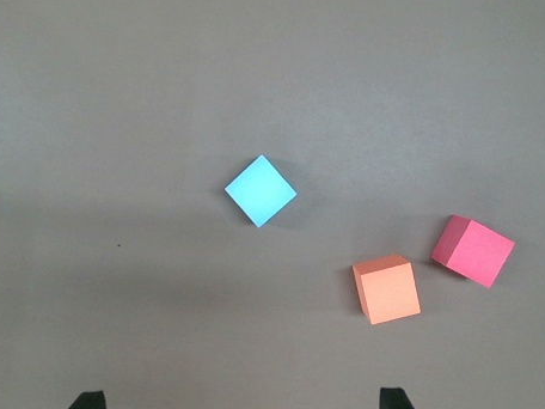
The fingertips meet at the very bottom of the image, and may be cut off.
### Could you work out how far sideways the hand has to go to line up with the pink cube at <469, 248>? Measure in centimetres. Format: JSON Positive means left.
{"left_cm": -24.2}

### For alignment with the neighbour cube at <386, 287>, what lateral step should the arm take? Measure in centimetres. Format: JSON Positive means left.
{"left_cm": -14.6}

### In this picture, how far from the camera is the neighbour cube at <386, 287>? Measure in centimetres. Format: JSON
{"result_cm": 54.1}

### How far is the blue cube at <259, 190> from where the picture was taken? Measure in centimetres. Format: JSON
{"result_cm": 52.9}

